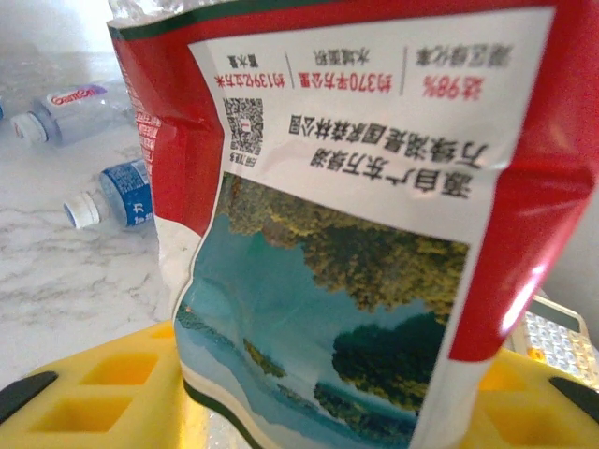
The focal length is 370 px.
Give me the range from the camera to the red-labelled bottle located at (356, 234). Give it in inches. 2.0 inches
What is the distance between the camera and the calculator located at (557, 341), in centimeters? 49.3 centimeters
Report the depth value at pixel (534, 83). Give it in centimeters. 4.0 centimeters
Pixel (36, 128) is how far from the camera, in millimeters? 383 millimeters
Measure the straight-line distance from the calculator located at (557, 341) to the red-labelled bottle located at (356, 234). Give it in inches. 23.0 inches
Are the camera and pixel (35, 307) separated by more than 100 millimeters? yep
